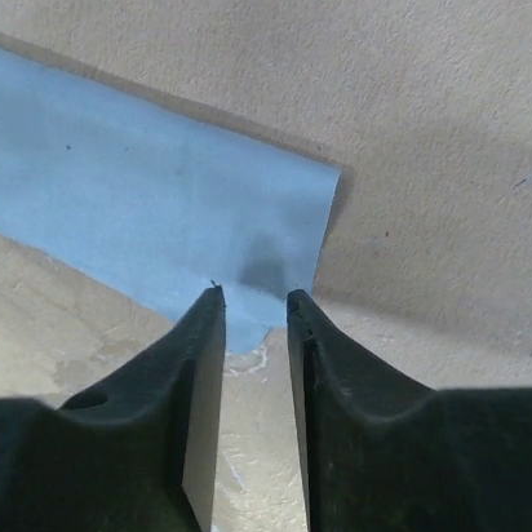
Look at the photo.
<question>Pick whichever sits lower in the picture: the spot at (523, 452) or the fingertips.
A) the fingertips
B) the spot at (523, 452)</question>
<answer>B</answer>
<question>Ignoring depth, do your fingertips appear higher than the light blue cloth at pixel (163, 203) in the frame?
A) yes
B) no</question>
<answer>B</answer>
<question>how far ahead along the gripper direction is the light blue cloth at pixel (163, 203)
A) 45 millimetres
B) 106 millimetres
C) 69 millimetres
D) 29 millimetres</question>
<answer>D</answer>
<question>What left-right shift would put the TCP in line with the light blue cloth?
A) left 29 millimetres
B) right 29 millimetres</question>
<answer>A</answer>
